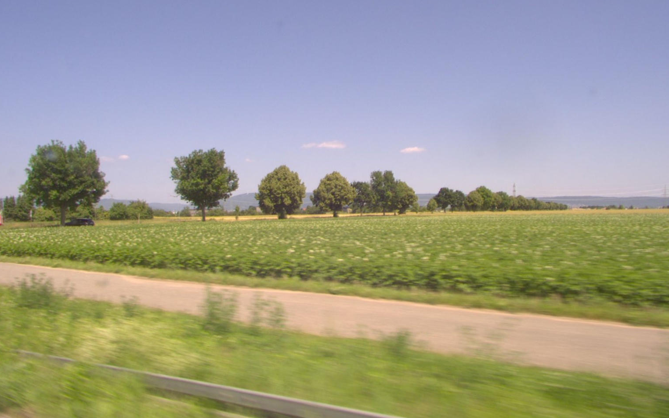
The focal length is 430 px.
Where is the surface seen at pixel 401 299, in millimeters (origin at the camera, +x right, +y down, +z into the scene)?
(1323, 1726, 8593)

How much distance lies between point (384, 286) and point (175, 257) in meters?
7.70

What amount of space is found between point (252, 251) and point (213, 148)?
2517 inches

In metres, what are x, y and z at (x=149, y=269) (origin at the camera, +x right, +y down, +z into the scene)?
(-5.76, 1.81, 13.13)

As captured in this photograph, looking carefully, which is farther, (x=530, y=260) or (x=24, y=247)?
(x=24, y=247)

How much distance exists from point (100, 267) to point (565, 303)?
42.8 feet

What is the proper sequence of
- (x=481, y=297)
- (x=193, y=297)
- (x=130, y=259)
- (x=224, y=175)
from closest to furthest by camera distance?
(x=481, y=297), (x=193, y=297), (x=130, y=259), (x=224, y=175)

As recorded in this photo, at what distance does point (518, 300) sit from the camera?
8.54 metres

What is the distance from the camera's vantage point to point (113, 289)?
9.86m

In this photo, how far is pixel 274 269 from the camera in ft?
40.7

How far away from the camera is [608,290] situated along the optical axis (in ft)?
28.0

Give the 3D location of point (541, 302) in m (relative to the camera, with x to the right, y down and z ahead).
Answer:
(4.04, 1.76, 8.56)

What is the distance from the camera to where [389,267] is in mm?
10968

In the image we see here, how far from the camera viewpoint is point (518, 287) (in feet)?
30.4

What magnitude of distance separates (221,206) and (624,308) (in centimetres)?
7406

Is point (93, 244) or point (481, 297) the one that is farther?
point (93, 244)

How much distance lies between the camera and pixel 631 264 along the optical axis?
9.87 meters

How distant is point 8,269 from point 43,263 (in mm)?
1683

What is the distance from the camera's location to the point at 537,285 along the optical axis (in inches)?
363

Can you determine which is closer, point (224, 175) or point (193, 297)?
point (193, 297)

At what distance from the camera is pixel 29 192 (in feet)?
178

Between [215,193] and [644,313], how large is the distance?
73.2m

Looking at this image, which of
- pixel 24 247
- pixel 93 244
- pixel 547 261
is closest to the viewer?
pixel 547 261
